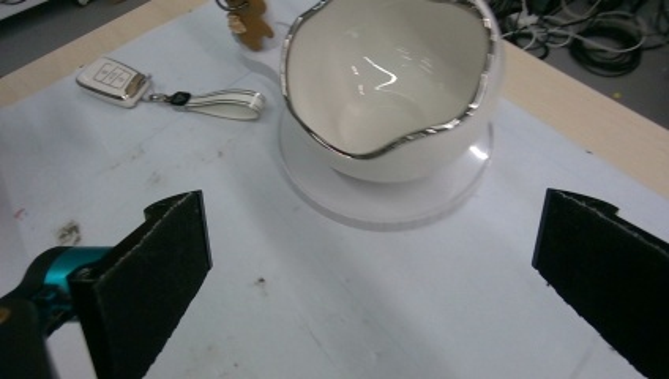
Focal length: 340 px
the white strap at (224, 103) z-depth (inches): 11
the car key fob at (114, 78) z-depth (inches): 12
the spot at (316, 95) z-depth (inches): 10
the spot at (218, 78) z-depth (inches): 13
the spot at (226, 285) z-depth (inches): 9
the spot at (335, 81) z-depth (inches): 10
